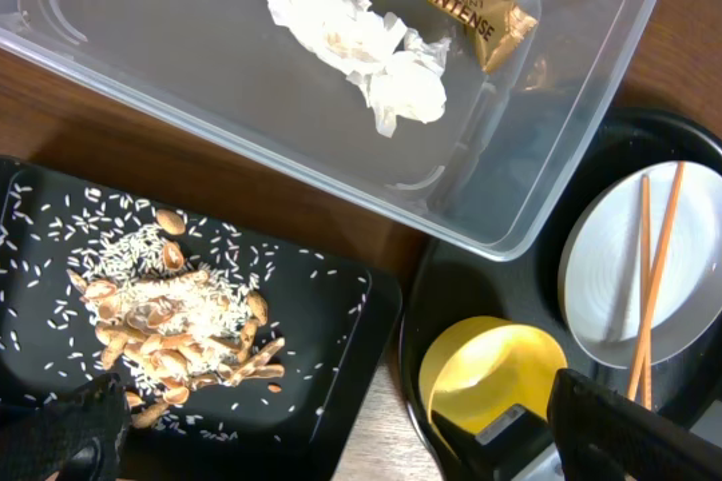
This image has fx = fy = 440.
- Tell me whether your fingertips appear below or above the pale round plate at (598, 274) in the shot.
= below
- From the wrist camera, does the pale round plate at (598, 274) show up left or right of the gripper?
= right
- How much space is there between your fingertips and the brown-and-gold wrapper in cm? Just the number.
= 27.5
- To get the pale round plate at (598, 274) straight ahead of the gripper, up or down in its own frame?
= down
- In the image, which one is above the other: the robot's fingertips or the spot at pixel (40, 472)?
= the robot's fingertips
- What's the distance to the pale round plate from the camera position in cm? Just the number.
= 38.0
